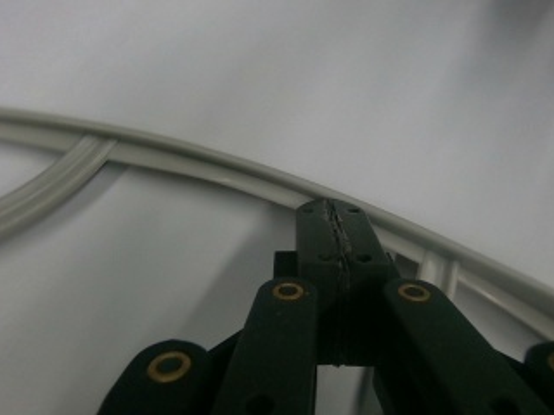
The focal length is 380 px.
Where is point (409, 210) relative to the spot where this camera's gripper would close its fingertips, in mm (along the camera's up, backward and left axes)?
(7, -17, -32)

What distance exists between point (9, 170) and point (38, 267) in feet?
0.138

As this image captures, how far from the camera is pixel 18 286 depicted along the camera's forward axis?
4.67 inches

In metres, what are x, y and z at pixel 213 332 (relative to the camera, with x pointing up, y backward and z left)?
(-0.037, -0.111, 0.018)

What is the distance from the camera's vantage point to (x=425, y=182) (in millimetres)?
135

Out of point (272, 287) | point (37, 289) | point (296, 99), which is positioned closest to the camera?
point (272, 287)

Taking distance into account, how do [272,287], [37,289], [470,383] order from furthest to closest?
1. [37,289]
2. [272,287]
3. [470,383]

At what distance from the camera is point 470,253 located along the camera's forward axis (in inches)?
4.62

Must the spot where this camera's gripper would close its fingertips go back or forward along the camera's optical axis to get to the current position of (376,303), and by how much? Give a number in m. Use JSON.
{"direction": "back", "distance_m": 0.035}

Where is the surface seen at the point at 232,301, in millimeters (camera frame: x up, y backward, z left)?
(-29, -118, 14)

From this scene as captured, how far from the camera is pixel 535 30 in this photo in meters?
0.166

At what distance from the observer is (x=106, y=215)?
0.432 feet

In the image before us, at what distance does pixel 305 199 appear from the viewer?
13.1 cm

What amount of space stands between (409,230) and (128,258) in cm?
9.2

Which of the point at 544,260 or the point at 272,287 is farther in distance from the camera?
the point at 544,260

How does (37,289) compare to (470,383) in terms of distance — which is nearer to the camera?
(470,383)

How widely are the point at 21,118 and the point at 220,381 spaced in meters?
0.130

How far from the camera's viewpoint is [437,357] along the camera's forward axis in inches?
2.21

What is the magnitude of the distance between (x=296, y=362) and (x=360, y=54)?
13.9 cm

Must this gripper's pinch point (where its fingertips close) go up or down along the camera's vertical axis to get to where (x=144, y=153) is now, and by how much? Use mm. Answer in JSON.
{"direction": "up", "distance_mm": 27}

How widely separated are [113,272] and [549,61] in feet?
0.650

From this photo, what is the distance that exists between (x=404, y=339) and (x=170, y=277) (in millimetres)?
80

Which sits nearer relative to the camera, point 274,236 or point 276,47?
point 274,236

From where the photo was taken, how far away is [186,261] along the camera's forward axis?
0.408 ft

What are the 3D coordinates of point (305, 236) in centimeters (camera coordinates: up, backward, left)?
(-0.7, -9.3, -0.7)

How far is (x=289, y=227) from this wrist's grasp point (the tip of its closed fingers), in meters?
0.022

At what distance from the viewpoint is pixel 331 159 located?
5.47 inches
